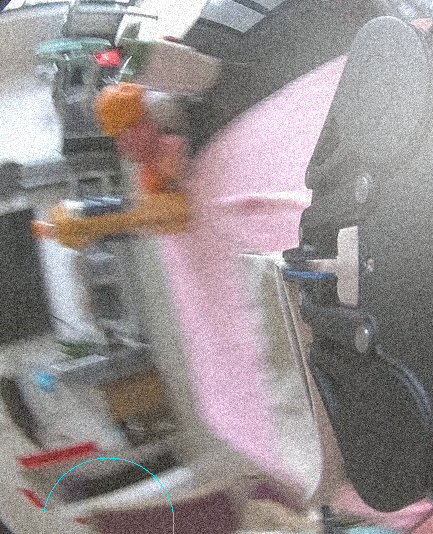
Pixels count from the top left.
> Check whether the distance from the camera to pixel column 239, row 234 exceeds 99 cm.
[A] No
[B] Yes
A
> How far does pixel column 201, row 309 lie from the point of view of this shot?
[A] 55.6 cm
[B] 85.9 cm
A
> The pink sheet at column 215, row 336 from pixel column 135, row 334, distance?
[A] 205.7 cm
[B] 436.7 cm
A
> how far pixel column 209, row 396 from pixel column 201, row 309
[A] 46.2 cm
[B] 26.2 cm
B
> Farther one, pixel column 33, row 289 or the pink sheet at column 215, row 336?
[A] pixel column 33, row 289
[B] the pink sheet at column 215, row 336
A
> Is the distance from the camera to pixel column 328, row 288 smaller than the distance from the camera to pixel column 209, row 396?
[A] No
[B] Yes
B
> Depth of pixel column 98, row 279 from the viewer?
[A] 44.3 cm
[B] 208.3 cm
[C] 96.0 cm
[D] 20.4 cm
B
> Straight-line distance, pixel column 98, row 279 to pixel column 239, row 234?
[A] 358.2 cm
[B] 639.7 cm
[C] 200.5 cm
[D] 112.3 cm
C
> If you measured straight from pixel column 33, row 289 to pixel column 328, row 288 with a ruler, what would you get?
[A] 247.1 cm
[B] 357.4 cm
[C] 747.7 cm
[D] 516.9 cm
A
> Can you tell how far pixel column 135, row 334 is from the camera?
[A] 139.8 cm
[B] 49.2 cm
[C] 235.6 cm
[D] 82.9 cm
C
